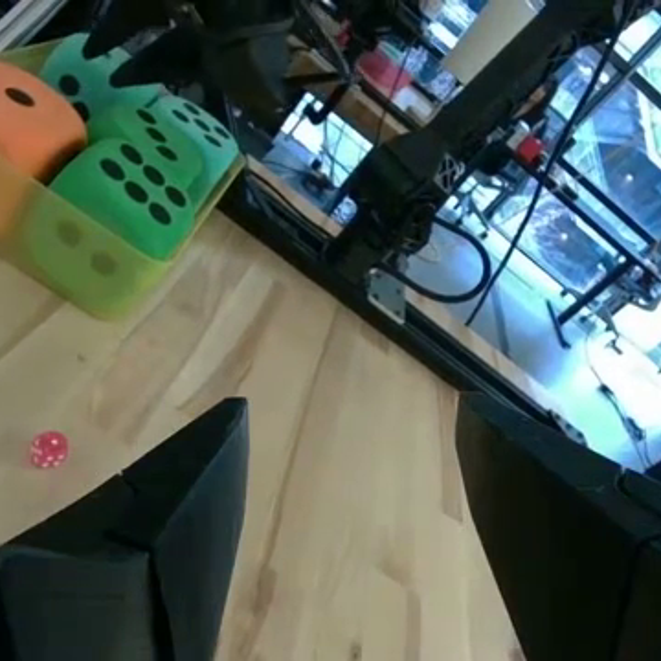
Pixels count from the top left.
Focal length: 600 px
Straight-line range from the fingertips to the tiny pink die seen at (48, 450): 23.9 cm.
